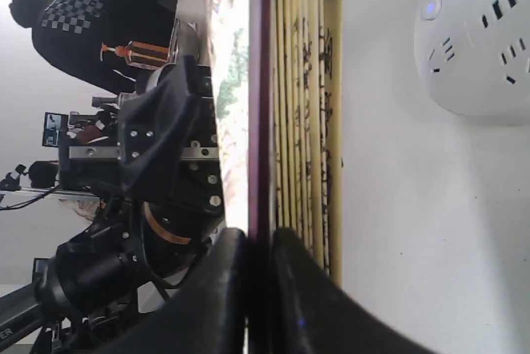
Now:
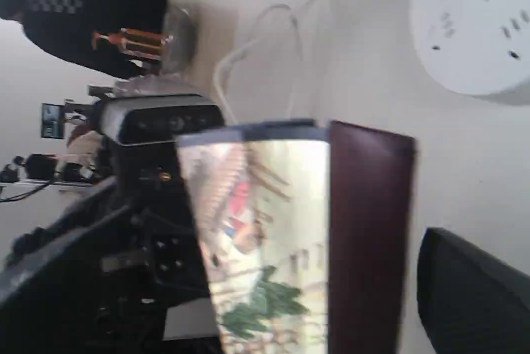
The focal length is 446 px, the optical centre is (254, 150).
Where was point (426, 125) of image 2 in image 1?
[426, 145]
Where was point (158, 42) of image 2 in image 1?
[165, 55]
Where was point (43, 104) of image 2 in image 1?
[46, 113]
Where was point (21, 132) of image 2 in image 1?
[23, 141]
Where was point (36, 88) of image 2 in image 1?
[40, 97]
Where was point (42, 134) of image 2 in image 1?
[43, 143]
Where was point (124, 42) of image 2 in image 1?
[130, 54]
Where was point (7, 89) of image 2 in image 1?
[11, 98]
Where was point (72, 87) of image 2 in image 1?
[76, 97]
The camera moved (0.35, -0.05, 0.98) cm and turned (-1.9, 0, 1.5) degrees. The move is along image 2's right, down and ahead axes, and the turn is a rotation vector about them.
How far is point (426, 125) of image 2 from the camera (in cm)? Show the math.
Match in image 1: (426, 145)
Lens distortion: small
Corrected for the turn = (426, 145) rotated by (1.9, 0, -1.5) degrees = (426, 126)
Disparity in y = 126 - 125 = 1 px, too small to triangulate
Depth by eye ≈ 34.9 cm
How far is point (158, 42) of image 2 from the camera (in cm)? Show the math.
Match in image 1: (165, 55)
Lens distortion: small
Corrected for the turn = (165, 55) rotated by (1.9, 0, -1.5) degrees = (162, 42)
Disparity in x = 162 - 158 = 4 px, too small to triangulate
Depth by eye ≈ 155.4 cm
